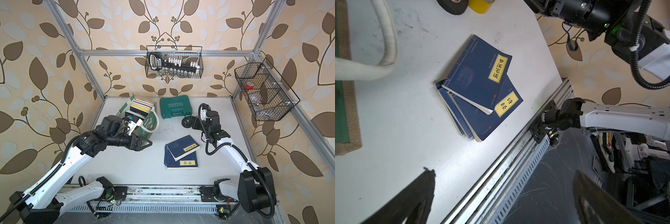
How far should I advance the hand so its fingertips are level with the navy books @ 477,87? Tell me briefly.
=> 25.1 cm along the approach axis.
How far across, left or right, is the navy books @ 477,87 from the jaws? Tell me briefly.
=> Probably 6.3 cm left.
